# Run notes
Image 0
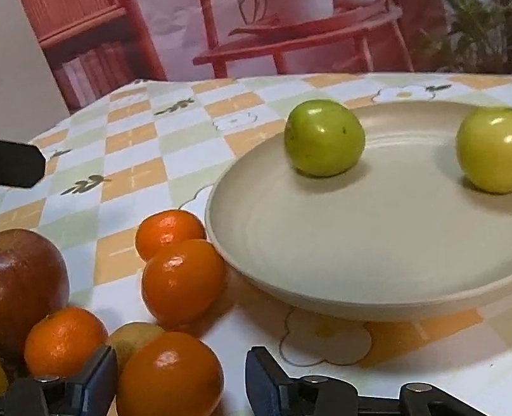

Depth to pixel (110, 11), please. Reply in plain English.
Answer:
The distance from the camera to pixel (110, 11) comes out to 82.8 cm.
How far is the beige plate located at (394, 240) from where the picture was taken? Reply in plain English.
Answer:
The estimated depth of the beige plate located at (394, 240) from the camera is 22.3 cm.
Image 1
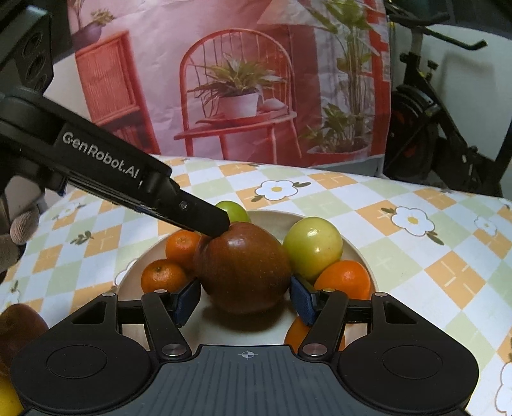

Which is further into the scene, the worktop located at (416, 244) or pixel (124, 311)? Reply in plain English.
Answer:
Of the worktop located at (416, 244) and pixel (124, 311), the one farther from the camera is the worktop located at (416, 244).
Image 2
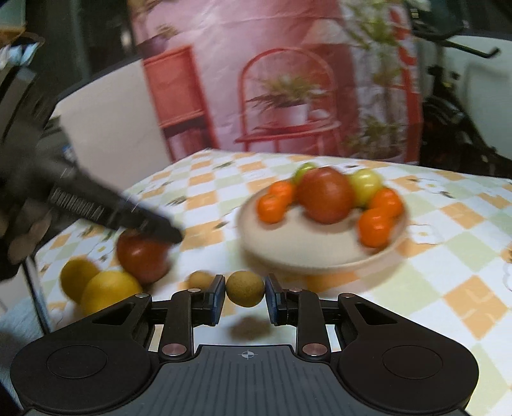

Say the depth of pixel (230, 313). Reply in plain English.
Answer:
By my estimate, pixel (230, 313) is 19.1 cm from the camera.
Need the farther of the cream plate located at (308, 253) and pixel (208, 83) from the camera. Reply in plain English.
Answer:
Of the cream plate located at (308, 253) and pixel (208, 83), the more distant from the viewpoint is pixel (208, 83).
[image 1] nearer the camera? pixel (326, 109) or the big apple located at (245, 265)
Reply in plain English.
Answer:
Between pixel (326, 109) and the big apple located at (245, 265), the one that comes first in depth is the big apple located at (245, 265).
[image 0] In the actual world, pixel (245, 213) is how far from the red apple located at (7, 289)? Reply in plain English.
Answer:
A straight line from pixel (245, 213) to the red apple located at (7, 289) would be 13.3 cm long.
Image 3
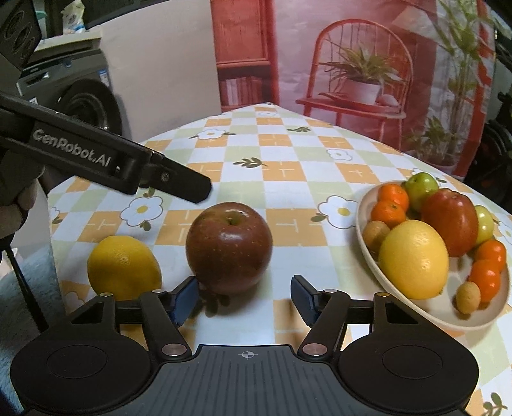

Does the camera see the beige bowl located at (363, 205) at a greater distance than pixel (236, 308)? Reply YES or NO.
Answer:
YES
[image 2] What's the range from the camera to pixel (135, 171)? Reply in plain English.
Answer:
The depth at pixel (135, 171) is 122.1 cm.
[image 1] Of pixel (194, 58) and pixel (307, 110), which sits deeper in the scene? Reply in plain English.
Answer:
Of pixel (194, 58) and pixel (307, 110), the more distant from the viewpoint is pixel (307, 110).
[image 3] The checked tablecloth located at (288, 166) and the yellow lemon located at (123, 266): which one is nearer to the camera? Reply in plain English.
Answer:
Of the yellow lemon located at (123, 266) and the checked tablecloth located at (288, 166), the one nearer the lens is the yellow lemon.
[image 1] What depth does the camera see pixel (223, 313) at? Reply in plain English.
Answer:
The distance between the lens and pixel (223, 313) is 17.0 cm.
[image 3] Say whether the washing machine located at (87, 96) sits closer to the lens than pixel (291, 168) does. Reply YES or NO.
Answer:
NO
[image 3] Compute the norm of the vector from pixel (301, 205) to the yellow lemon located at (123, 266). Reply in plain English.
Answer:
distance from pixel (301, 205) to the yellow lemon located at (123, 266) is roughly 18.9 cm
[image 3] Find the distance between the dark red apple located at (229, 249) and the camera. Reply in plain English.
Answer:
Along the camera's viewing axis, the dark red apple located at (229, 249) is 14.5 cm out.
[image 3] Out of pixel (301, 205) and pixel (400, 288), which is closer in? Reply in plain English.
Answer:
Checking pixel (301, 205) against pixel (400, 288), the one with less depth is pixel (400, 288).
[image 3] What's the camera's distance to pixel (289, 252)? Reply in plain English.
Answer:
The photo places pixel (289, 252) at a depth of 20.8 cm.
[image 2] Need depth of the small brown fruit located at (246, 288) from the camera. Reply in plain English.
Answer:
From where the picture was taken, the small brown fruit located at (246, 288) is about 13.2 cm away.
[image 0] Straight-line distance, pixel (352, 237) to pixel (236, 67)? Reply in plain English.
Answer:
As the crow flies, pixel (352, 237) to pixel (236, 67) is 77.1 cm.
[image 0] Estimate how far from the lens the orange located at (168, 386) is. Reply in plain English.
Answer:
The distance between the lens and the orange located at (168, 386) is 12.8 cm.
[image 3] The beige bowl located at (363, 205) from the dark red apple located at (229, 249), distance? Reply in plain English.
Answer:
The vector from the beige bowl located at (363, 205) to the dark red apple located at (229, 249) has a length of 15.0 cm.
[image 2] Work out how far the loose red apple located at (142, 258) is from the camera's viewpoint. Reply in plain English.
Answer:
The camera sees the loose red apple located at (142, 258) at a depth of 21.6 cm.
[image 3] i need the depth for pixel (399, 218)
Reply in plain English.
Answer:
The distance from the camera to pixel (399, 218) is 18.8 cm.
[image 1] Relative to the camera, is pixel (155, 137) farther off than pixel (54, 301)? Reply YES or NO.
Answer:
YES
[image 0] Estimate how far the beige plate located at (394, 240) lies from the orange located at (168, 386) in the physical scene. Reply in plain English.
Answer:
The segment joining the orange located at (168, 386) and the beige plate located at (394, 240) has a length of 13.7 cm.
